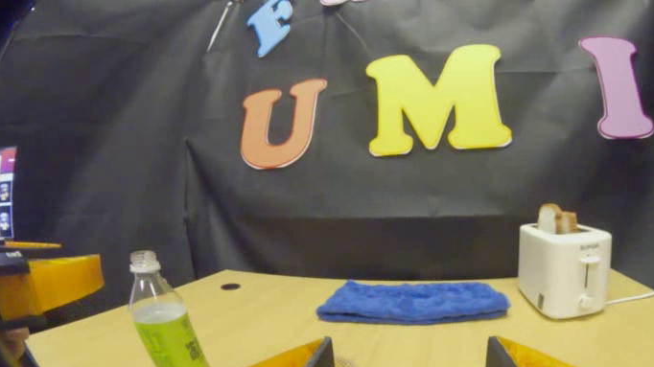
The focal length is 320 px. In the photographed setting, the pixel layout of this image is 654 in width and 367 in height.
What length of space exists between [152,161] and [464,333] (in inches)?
40.61

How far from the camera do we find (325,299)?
0.634 m

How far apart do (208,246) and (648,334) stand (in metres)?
1.162

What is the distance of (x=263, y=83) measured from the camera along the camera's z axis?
1.003 m

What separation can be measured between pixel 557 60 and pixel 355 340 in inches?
31.83

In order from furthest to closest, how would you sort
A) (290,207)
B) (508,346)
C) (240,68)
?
(240,68)
(290,207)
(508,346)

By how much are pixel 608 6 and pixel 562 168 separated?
583mm

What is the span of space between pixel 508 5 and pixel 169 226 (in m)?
1.278

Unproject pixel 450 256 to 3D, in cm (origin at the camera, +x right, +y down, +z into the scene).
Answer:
(28.1, 19.3, 65.7)

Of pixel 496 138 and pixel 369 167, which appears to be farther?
pixel 369 167

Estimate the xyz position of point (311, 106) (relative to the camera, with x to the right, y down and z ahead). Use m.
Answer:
(-0.054, -0.250, 0.876)

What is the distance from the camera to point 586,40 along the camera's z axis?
1.558 ft

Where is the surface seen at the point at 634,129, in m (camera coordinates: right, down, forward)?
(0.643, -0.158, 0.411)

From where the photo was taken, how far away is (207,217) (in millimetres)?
1007

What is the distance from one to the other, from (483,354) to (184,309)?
0.378 metres

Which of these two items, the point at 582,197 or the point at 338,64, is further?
the point at 338,64

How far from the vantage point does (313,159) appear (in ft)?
2.765

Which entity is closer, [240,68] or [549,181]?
[549,181]

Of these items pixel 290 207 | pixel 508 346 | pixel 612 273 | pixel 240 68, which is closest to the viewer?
pixel 508 346

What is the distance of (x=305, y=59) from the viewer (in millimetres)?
932

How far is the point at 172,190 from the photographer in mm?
972

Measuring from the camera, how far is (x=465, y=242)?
637 millimetres

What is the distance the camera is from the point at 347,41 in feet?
2.833
